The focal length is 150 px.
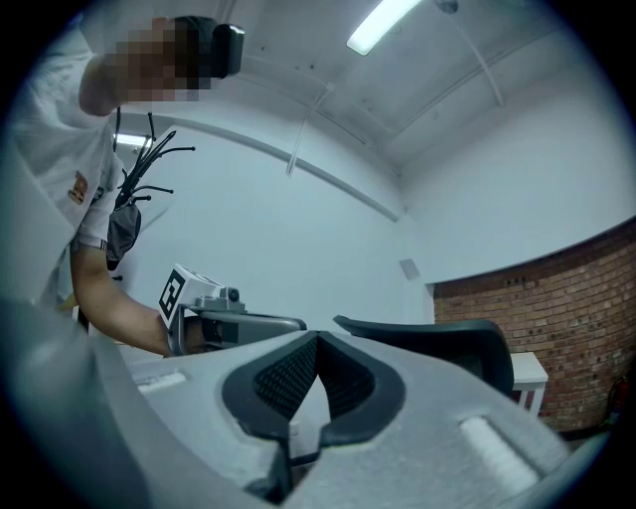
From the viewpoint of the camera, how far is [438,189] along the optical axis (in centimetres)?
144.6

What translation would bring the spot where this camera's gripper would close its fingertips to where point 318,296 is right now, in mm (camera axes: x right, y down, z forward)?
(5, 230, 856)

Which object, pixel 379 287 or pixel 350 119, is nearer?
pixel 379 287

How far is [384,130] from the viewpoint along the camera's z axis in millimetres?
1671

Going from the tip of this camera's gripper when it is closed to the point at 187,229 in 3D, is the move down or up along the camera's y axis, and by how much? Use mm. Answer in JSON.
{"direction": "up", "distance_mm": 192}

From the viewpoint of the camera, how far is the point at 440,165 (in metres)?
1.447

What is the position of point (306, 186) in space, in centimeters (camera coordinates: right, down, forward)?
(-10.1, -55.4, 117.2)

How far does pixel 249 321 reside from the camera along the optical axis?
0.433 feet

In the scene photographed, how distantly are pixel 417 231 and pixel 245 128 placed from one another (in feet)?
6.735

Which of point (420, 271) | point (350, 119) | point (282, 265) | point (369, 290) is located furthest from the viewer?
point (350, 119)

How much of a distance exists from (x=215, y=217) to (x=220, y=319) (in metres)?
0.875

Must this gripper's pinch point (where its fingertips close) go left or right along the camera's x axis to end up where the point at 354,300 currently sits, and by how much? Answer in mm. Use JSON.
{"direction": "right", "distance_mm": 275}

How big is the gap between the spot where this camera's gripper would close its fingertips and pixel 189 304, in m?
0.155

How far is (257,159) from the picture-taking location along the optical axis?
101.8cm

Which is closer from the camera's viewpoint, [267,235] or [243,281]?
[243,281]

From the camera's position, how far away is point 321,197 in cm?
121.7

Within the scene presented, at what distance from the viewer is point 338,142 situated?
151.8 cm

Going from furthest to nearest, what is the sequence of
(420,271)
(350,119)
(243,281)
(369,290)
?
(350,119), (420,271), (369,290), (243,281)

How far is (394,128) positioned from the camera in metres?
1.583

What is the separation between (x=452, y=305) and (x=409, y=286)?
1.594 feet

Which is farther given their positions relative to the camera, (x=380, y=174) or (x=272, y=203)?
(x=380, y=174)

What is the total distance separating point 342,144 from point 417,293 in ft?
6.147

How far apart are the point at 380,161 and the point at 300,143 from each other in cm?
128.1

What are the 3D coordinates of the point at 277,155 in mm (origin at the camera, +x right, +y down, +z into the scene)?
(-347, -830, 1115)

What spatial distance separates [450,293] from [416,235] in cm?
74.2

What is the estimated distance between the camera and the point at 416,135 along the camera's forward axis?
1543mm

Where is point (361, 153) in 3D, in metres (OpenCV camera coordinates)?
(0.543, -1.285, 1.683)
